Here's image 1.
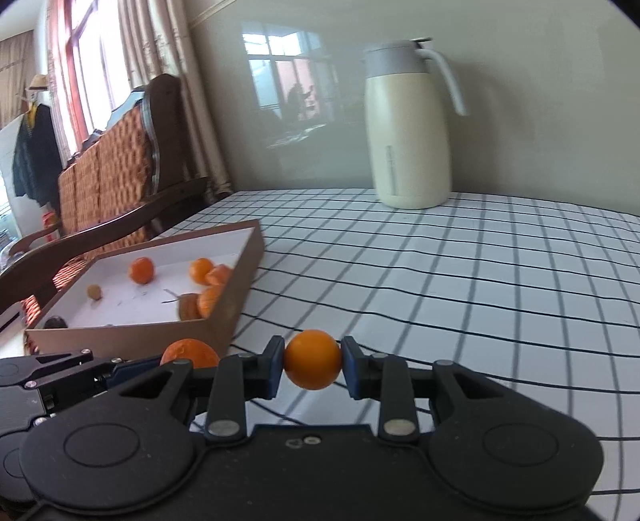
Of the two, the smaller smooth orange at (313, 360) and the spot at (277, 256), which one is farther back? spot at (277, 256)
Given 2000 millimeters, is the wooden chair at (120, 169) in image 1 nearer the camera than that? yes
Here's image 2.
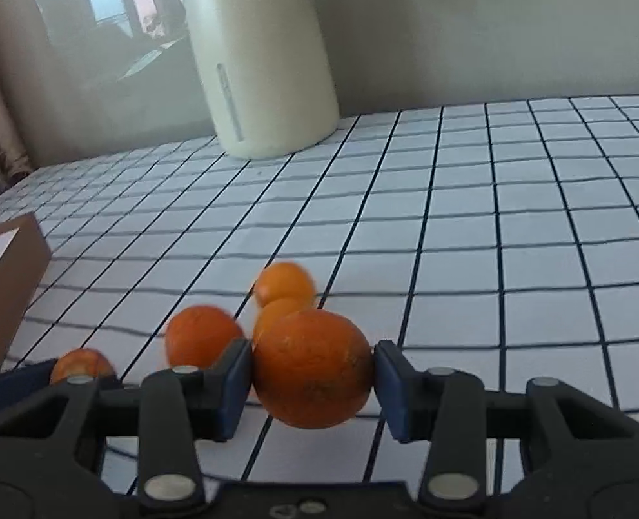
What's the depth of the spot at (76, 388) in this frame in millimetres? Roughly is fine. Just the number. 85
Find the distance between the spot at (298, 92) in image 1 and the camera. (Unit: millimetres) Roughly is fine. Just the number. 584
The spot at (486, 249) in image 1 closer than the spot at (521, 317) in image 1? no
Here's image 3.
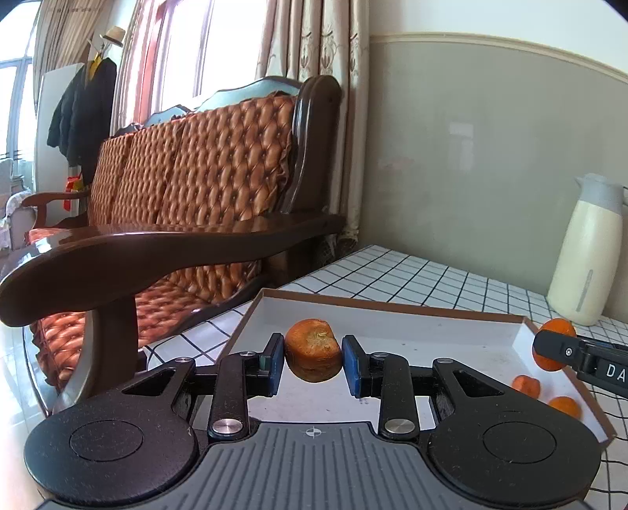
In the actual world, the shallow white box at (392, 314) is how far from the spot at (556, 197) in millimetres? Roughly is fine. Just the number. 493
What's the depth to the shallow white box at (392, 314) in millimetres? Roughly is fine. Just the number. 312
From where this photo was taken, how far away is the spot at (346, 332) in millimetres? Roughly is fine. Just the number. 321
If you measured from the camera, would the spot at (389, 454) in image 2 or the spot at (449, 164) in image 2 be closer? spot at (389, 454) in image 2
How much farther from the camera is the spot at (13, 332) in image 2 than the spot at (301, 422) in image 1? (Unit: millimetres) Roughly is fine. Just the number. 114
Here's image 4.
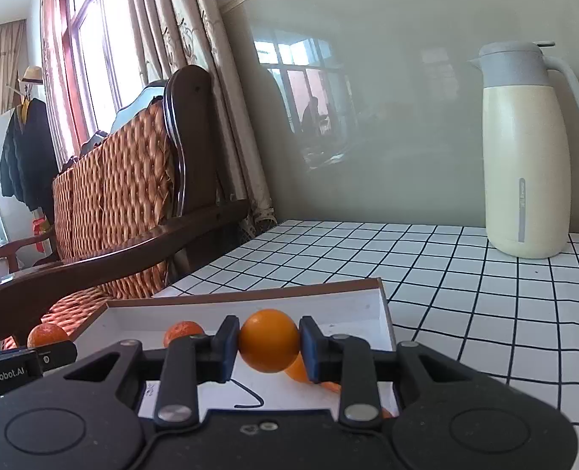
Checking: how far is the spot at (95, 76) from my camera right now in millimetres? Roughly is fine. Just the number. 1374
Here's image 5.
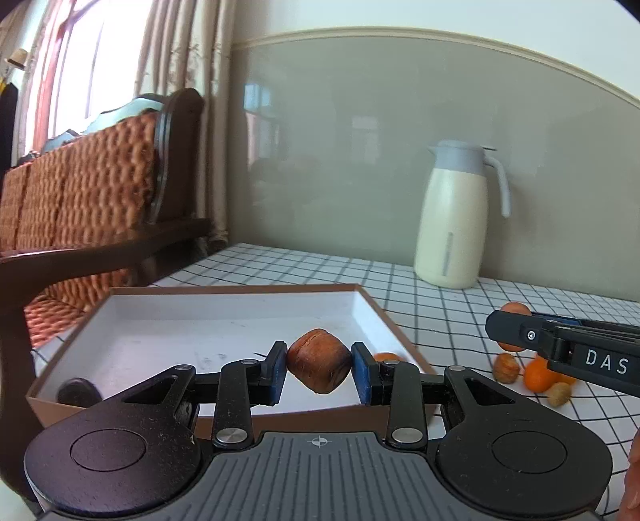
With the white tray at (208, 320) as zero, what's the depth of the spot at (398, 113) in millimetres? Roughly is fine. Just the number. 220
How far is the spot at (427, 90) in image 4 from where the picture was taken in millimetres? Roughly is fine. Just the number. 457
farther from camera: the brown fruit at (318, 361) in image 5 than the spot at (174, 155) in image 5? no
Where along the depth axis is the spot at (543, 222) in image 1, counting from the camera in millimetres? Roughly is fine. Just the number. 336
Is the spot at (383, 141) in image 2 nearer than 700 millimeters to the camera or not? yes
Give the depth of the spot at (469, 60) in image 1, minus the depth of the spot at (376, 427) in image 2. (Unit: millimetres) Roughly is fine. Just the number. 187
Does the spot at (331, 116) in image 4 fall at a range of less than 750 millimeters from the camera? yes
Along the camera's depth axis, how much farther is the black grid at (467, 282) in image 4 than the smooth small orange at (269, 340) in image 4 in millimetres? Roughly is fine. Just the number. 199
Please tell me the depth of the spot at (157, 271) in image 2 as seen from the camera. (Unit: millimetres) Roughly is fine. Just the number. 330
